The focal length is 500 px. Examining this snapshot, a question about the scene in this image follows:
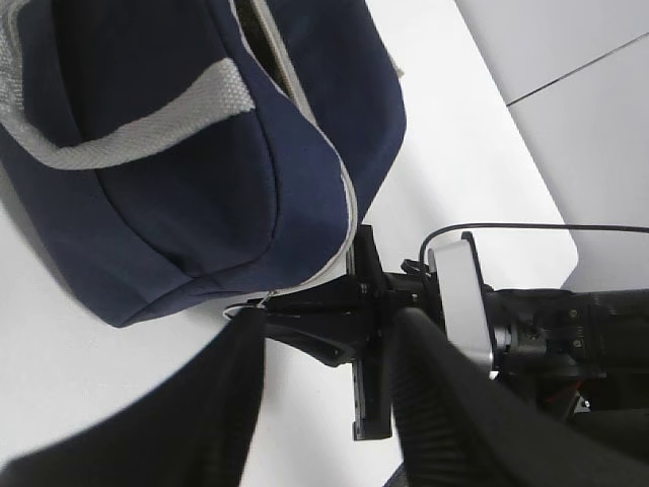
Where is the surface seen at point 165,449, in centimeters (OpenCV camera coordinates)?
(-1.9, 2.7, 6.0)

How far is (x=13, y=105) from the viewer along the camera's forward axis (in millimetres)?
240

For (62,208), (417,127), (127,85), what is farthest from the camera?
(417,127)

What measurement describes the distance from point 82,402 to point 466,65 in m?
0.667

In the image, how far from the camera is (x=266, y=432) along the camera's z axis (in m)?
0.371

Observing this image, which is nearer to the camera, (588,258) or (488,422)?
(488,422)

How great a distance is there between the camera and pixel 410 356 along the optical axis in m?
0.102

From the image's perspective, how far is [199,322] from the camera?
0.365 m

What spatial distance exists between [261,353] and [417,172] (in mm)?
498

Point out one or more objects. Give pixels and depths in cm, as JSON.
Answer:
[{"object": "bag", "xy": [204, 183], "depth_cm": 20.4}]

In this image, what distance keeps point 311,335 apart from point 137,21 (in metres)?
0.175

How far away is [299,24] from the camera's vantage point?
0.847ft

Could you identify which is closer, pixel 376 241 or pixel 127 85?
pixel 127 85

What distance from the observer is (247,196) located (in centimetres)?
19.2

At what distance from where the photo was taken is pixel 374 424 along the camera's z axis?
0.897 feet

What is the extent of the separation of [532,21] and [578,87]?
11.7 cm

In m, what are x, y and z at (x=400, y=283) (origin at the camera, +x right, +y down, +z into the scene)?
(0.045, 0.034, 0.297)

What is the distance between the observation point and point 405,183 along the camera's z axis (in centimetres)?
56.7
